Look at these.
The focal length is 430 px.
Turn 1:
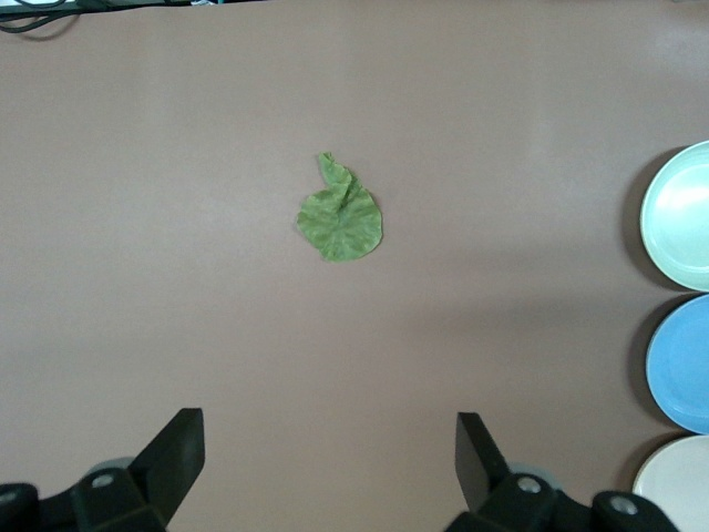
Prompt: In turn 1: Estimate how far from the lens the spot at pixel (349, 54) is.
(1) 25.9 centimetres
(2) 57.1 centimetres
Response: 2

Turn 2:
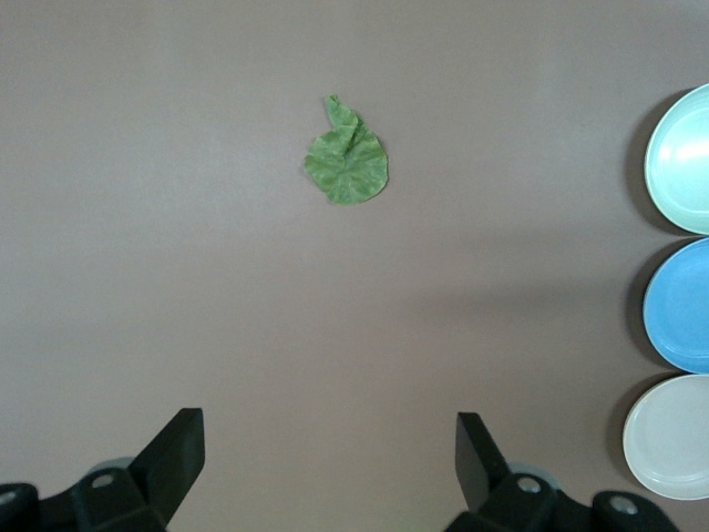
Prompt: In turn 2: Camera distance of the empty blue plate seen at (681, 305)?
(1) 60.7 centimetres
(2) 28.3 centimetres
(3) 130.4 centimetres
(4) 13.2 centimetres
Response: 1

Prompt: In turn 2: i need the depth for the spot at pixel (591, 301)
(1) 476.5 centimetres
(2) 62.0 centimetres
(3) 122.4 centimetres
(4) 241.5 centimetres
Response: 2

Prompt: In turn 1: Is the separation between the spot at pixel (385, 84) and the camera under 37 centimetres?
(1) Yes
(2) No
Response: 2

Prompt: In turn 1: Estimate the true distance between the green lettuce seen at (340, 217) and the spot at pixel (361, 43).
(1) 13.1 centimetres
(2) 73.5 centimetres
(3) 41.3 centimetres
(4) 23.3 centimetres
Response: 4

